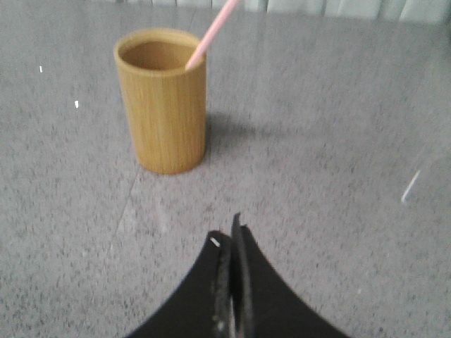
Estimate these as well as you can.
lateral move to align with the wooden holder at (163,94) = Left by 5.5 cm.
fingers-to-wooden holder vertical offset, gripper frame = Up by 2.0 cm.
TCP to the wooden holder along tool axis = 20.0 cm.
